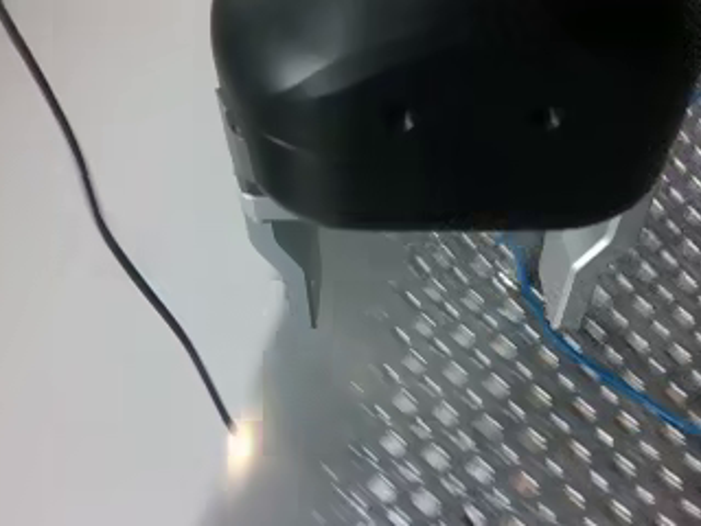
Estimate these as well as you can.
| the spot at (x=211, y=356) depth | 0.331m |
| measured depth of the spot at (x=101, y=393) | 0.327m |
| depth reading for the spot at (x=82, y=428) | 0.320m |
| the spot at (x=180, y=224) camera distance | 0.369m |
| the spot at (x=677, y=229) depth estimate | 0.346m |
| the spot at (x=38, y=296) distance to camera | 0.353m |
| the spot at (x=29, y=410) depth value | 0.326m |
